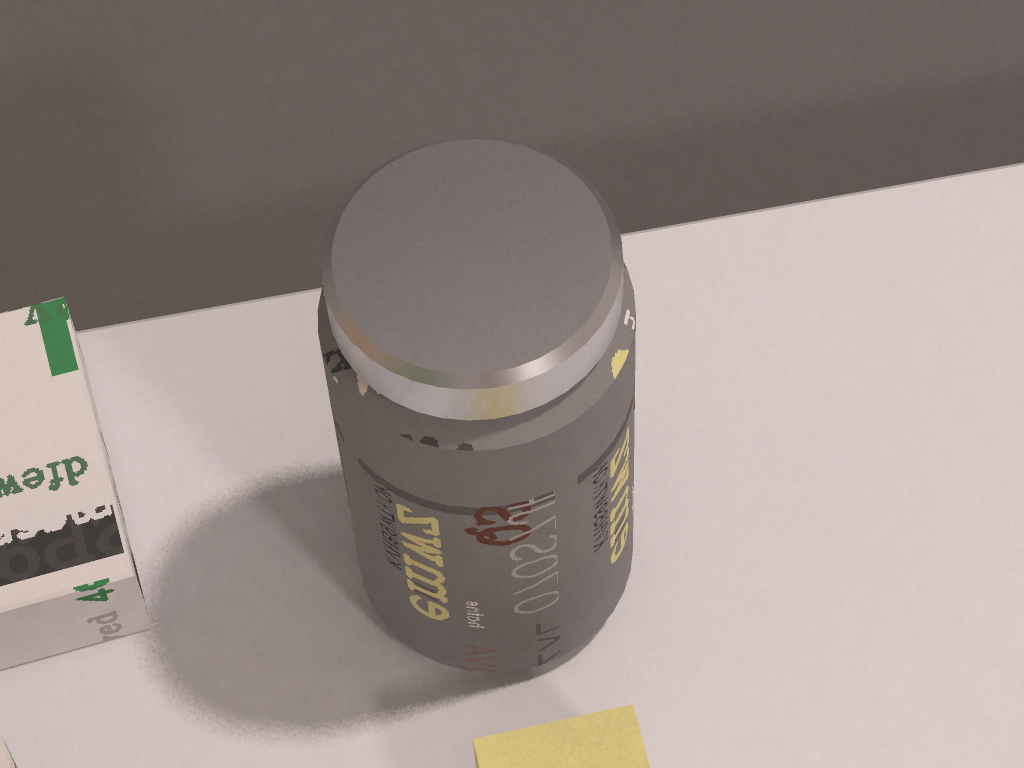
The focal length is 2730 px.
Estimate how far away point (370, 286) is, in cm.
49.7
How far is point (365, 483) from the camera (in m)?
0.535
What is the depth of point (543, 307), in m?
0.493
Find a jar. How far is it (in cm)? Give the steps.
Location: (483, 399)
Edges: (331, 405), (634, 405)
Apparent size = 634 - 331 = 303 px
Real size ≈ 5.9 cm
Depth = focal length · real size / apparent size = 2730 · 5.9 / 303 = 53.2 cm
